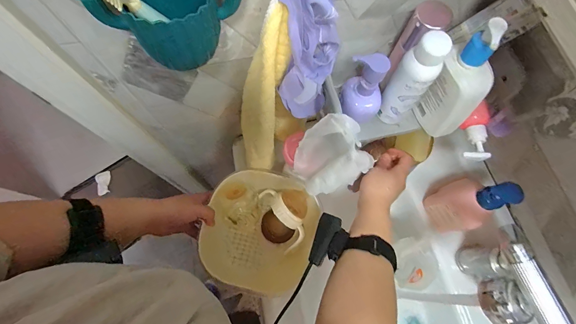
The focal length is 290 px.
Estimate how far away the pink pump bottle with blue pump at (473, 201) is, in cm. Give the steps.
Edges: (427, 216), (520, 187)
Actual size ~ 16.8 cm
Size in pixels = sqrt((520 - 427)**2 + (216 - 187)**2) = 97 px
Depth = focal length * actual size / size in pixels = 290 * 16.8 / 97 = 50.2 cm
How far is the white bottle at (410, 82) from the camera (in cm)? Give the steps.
Edges: (445, 32), (379, 118)
Actual size ~ 15.1 cm
Size in pixels = sqrt((445 - 379)**2 + (118 - 32)**2) = 108 px
Depth = focal length * actual size / size in pixels = 290 * 15.1 / 108 = 40.5 cm
